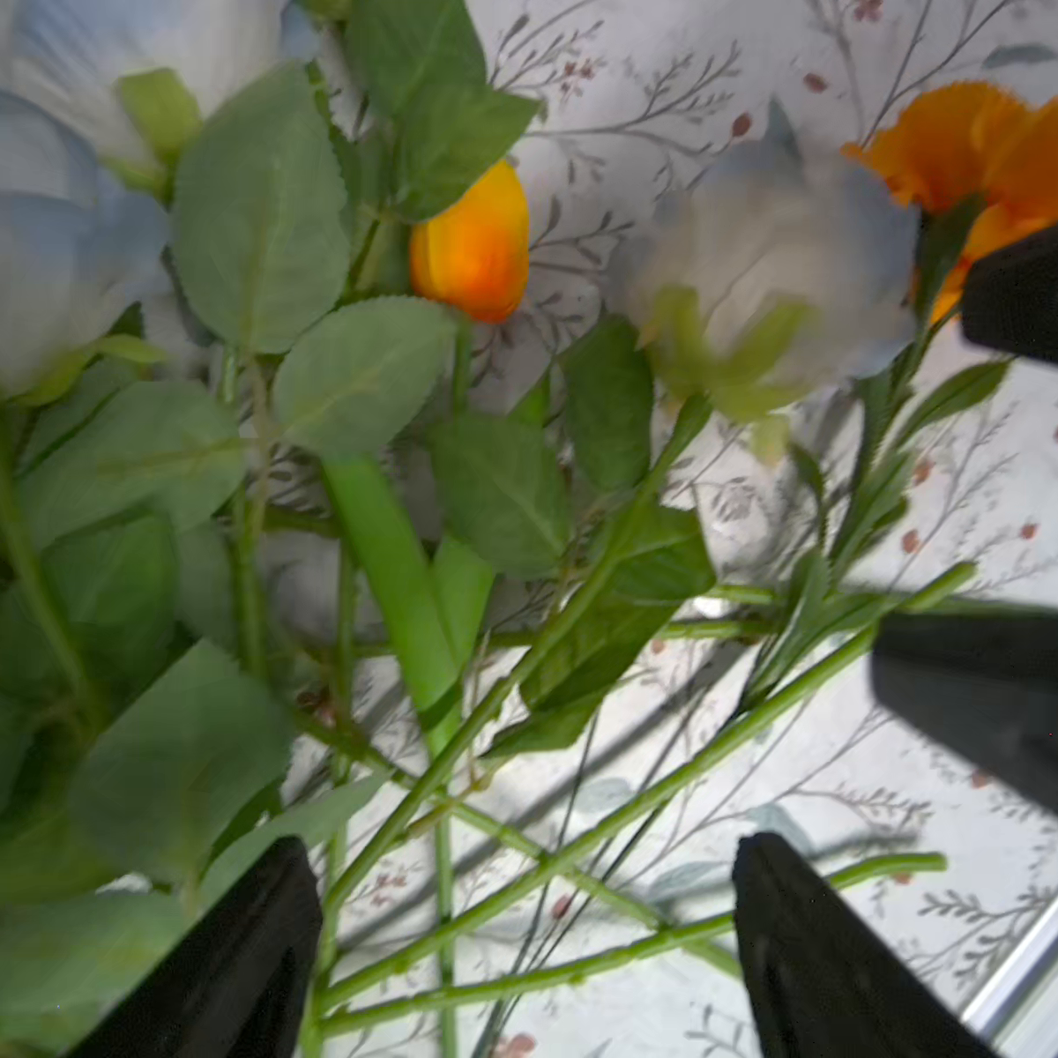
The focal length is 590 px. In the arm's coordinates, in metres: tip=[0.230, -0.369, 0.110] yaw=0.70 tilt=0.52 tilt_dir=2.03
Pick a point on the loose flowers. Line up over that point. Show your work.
Loose flowers: pixel (408, 586)
Going straight down, the gripper lands at: (488, 741)
Error right in the picture ≈ -0.020 m
Error up in the picture ≈ 0.038 m
Picture right, in the arm's axes = (cos(yaw), sin(yaw)) = (cos(0.70), sin(0.70)) = (0.765, 0.644)
Picture up, in the arm's axes = (-sin(yaw), cos(yaw)) = (-0.644, 0.765)
Move = error right × picture right + error up × picture up = -0.020 × (0.765, 0.644) + 0.038 × (-0.644, 0.765) = (-0.040, 0.016) m
Target = tip + move = (0.230, -0.369) + (-0.040, 0.016) = (0.190, -0.353) m
Length of the move = √((-0.040)² + 0.016²) = 0.043 m
Lined up to begin with (within 0.02 m)? 0.043 ≥ 0.02, so no
